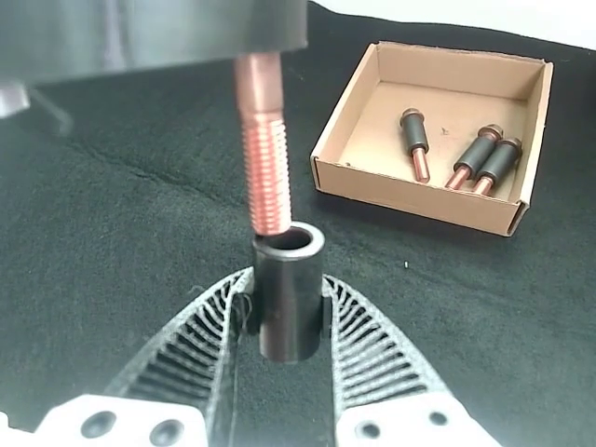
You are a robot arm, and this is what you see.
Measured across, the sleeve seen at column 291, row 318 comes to 0.019 m.
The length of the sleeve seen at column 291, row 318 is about 0.041 m.
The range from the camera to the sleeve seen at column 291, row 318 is 0.119 m.
